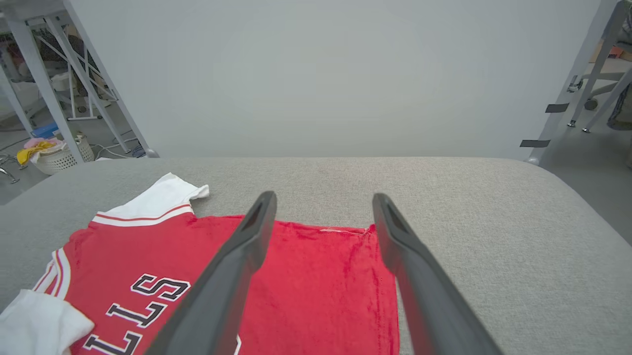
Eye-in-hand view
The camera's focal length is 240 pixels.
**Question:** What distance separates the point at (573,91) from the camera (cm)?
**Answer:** About 50.4 centimetres.

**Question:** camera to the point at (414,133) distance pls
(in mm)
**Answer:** That's 635 millimetres.

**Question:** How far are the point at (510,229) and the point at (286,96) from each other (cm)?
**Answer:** They're about 54.3 centimetres apart.

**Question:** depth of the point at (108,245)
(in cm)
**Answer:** Estimated at 32.3 centimetres.

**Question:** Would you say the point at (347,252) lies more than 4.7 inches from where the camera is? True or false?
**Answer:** true

